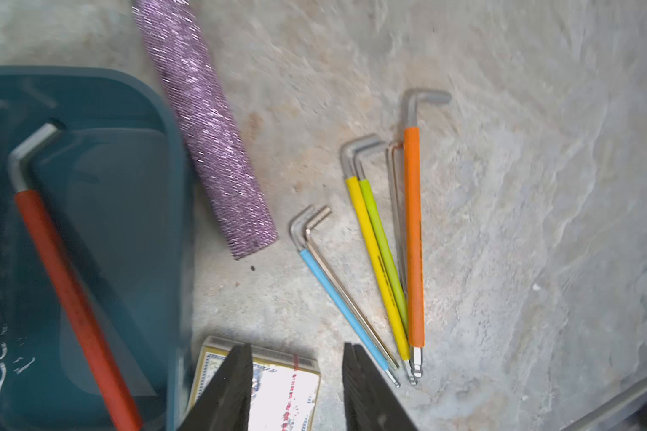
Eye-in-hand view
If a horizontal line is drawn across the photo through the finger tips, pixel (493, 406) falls below it.
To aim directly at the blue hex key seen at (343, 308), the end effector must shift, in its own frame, down.
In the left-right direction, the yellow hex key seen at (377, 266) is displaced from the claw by 0.058 metres right.
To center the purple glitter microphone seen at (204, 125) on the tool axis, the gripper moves 0.067 metres left and 0.037 metres up.
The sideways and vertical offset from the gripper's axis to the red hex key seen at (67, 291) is 0.161 metres left and 0.058 metres down.
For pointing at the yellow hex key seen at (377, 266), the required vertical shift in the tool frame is down.
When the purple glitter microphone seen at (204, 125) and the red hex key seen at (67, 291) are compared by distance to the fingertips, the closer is the purple glitter microphone.
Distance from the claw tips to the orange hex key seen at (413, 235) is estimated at 0.153 metres.
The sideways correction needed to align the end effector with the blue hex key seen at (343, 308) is 0.031 metres right.
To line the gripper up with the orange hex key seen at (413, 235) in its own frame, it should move 0.086 metres right and 0.042 metres down.
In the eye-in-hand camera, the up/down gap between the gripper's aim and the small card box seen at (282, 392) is 0.120 metres down.
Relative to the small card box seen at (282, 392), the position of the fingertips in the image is higher.
